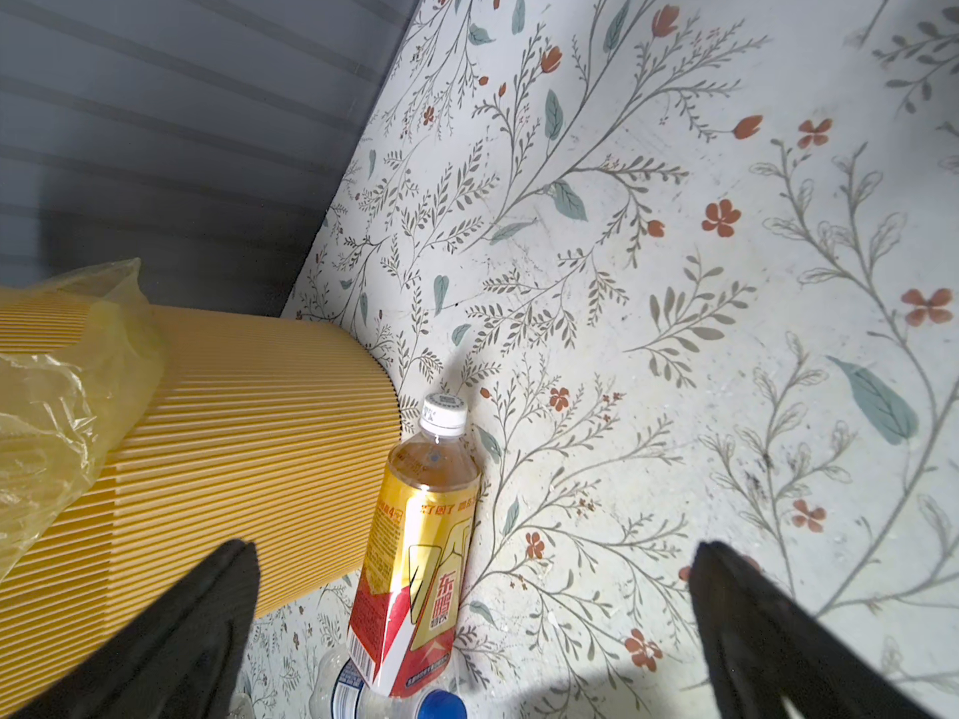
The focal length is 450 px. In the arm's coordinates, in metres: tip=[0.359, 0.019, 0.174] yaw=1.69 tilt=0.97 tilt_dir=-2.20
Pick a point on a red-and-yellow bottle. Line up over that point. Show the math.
Red-and-yellow bottle: at (419, 563)
Going straight down, the gripper lands at: (730, 459)
Gap right in the image: about -0.167 m
Gap up in the image: about -0.074 m
Image right, in the arm's axes = (cos(yaw), sin(yaw)) = (cos(1.69), sin(1.69)) = (-0.119, 0.993)
Image up, in the arm's axes = (-sin(yaw), cos(yaw)) = (-0.993, -0.119)
Move = gap right * image right + gap up * image up = -0.167 * (-0.119, 0.993) + (-0.074) * (-0.993, -0.119) = (0.093, -0.157) m
Goal = tip + move = (0.359, 0.019) + (0.093, -0.157) = (0.452, -0.138) m
Length of the move = sqrt(0.093^2 + (-0.157)^2) = 0.182 m
Lined up to begin with (within 0.02 m)? 0.182 >= 0.02, so no
